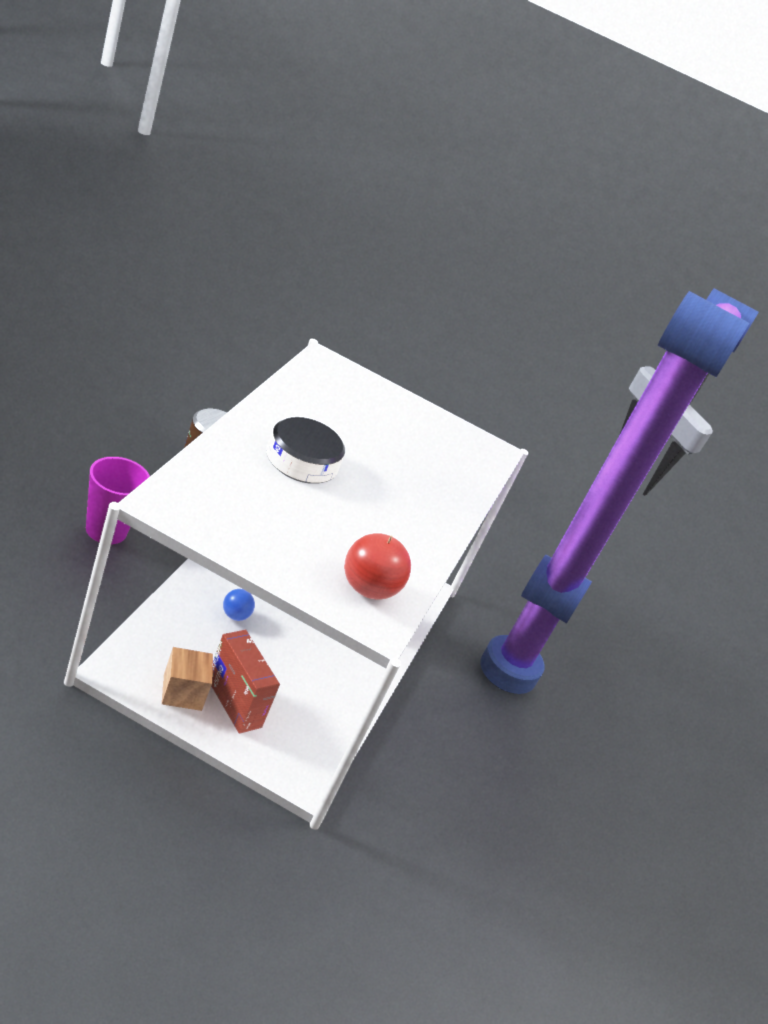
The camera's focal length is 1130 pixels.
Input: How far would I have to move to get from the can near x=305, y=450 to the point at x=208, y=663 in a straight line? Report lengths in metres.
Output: 0.27 metres.
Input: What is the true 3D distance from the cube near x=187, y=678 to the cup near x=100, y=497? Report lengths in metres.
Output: 0.29 metres.
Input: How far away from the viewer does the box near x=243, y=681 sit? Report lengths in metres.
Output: 1.25 metres.
